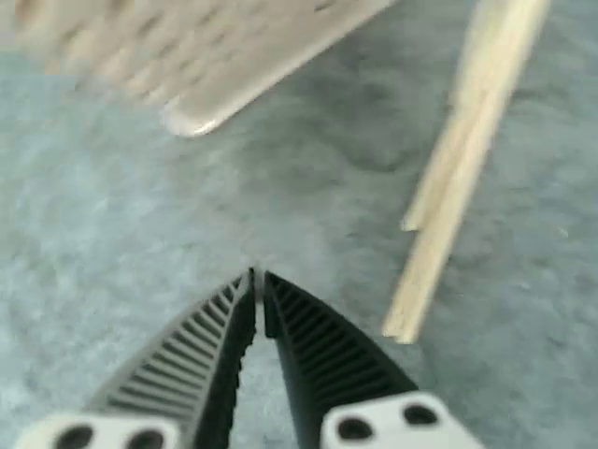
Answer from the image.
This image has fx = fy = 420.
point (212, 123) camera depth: 197 mm.
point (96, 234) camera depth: 211 mm.
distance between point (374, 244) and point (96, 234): 136 mm.
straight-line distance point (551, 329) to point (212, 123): 191 mm.
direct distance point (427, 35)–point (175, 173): 129 mm.
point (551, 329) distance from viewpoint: 207 mm.
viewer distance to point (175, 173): 203 mm.
